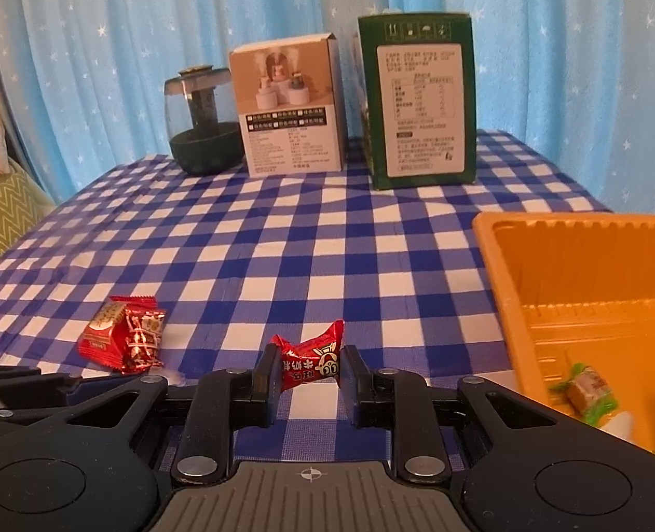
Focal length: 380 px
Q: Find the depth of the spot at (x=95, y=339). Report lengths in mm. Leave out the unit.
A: 245
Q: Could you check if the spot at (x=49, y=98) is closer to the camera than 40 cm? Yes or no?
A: no
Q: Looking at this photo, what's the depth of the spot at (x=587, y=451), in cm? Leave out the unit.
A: 5.4
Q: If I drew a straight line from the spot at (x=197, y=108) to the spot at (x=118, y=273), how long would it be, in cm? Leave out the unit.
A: 30.9
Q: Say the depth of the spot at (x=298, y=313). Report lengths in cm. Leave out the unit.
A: 28.5
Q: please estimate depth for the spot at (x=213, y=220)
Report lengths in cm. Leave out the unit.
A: 42.5
